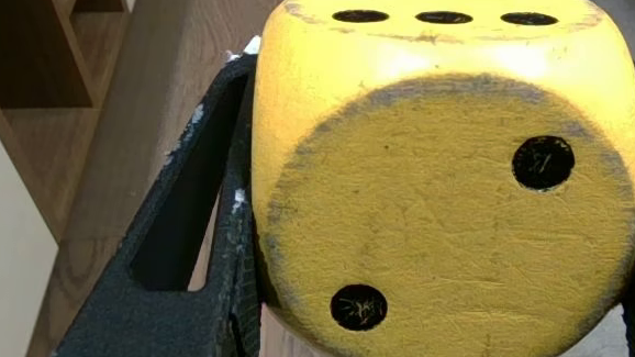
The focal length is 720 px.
Tell me how far into the scene the spot at (180,86) sits, measured from the camera.
(1) 103 cm
(2) 59 cm
1
Looking at this photo, what's the depth of the spot at (210,51)?
(1) 107 cm
(2) 50 cm
1
How far does the camera sit from the spot at (162,143)?
(1) 196 cm
(2) 96 cm
(3) 401 cm
2
depth of the spot at (112,163)
(1) 429 cm
(2) 259 cm
(3) 94 cm
(4) 156 cm
3
